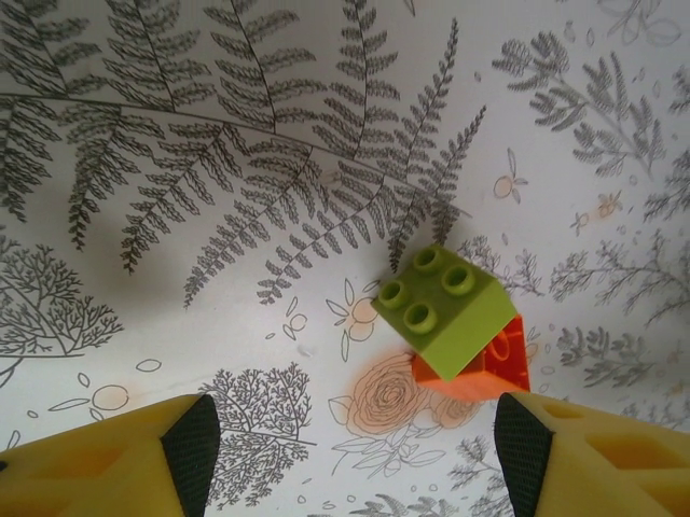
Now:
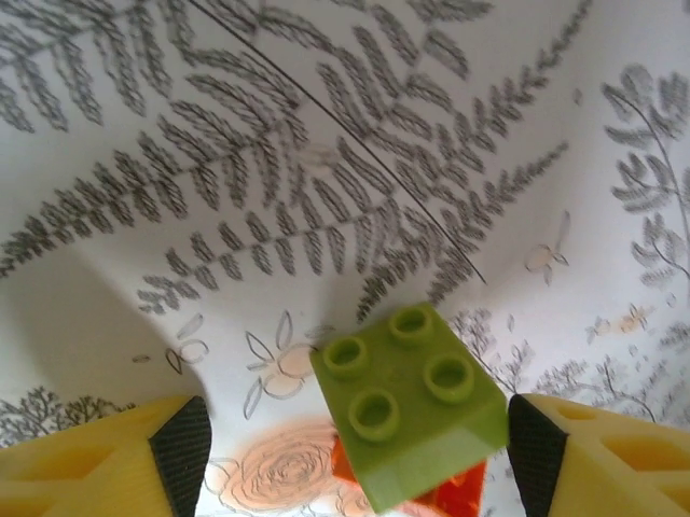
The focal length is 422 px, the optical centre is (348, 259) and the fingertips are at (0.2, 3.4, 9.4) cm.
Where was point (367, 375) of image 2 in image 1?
[410, 301]
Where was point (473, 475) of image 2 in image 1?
[514, 351]
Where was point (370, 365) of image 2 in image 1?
[410, 294]
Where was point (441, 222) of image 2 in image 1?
[422, 188]
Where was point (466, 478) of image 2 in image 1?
[509, 354]
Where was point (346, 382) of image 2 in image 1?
[398, 309]
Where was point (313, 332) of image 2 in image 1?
[367, 287]
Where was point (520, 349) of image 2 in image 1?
[523, 257]
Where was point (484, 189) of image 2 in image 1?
[441, 156]
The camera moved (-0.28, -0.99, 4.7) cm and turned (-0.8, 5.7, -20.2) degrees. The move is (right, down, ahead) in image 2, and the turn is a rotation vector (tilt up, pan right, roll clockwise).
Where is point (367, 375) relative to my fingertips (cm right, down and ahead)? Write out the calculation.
In image 1: (410, 301)
Lens distortion: small
With the camera's turn undone = (410, 301) rotated by (0.8, -5.7, 20.2) degrees = (351, 306)
Disparity in y = 306 - 375 = -69 px
Pixels from centre = 306 - 259 = 47 px
Depth = (focal length × move down - pixels from centre × move ahead) / disparity = (422 × (-0.99) - 47 × 4.7) / (-69) = (-417.78 - 220.9) / (-69) = -638.68 / (-69) = 9.3 cm
Right of the camera = (x - centre x) × depth / focal length = (367 - 348) × 9.3 / 422 = 0.4 cm
Down from the camera = (y - centre y) × depth / focal length = (375 - 259) × 9.3 / 422 = 2.6 cm
Offset = (right, down, depth) - fingertips = (0.4, 2.6, 9.3) - (0.2, 3.4, 9.4) = (0.2, -0.8, -0.1) cm
Between the fingers? yes
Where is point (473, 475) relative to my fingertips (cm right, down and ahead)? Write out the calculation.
In image 1: (514, 351)
Lens distortion: small
With the camera's turn undone = (514, 351) rotated by (0.8, -5.7, 20.2) degrees = (428, 385)
Disparity in y = 385 - 475 = -90 px
Pixels from centre = 385 - 259 = 126 px
Depth = (focal length × move down - pixels from centre × move ahead) / disparity = (422 × (-0.99) - 126 × 4.7) / (-90) = (-417.78 - 592.2) / (-90) = -1009.98 / (-90) = 11.2 cm
Right of the camera = (x - centre x) × depth / focal length = (473 - 348) × 11.2 / 422 = 3.3 cm
Down from the camera = (y - centre y) × depth / focal length = (475 - 259) × 11.2 / 422 = 5.7 cm
Offset = (right, down, depth) - fingertips = (3.3, 5.7, 11.2) - (0.2, 3.4, 9.4) = (3.1, 2.3, 1.8) cm
Between the fingers? no
